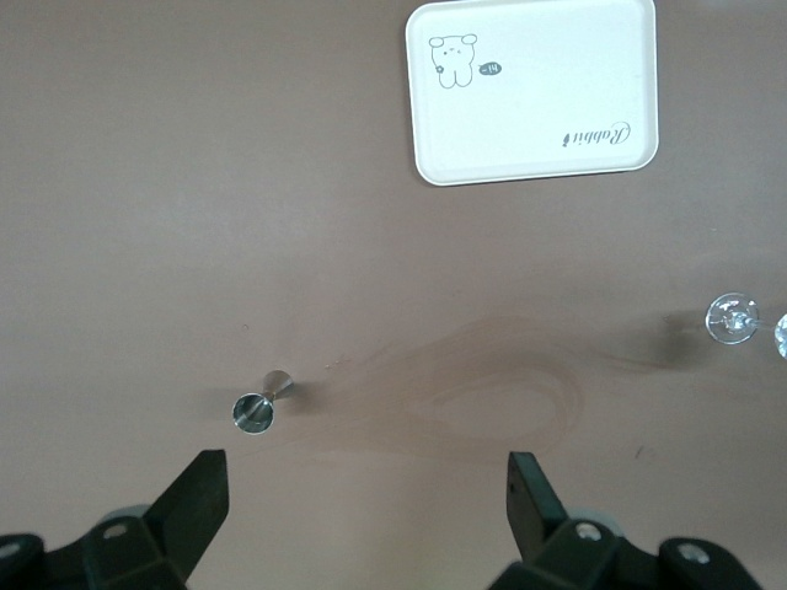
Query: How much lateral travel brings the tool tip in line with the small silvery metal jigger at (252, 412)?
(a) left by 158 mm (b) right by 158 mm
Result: a
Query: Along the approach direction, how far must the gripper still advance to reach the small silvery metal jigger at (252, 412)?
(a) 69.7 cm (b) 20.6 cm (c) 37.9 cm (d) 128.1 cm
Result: c
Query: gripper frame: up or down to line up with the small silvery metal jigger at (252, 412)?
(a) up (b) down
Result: b
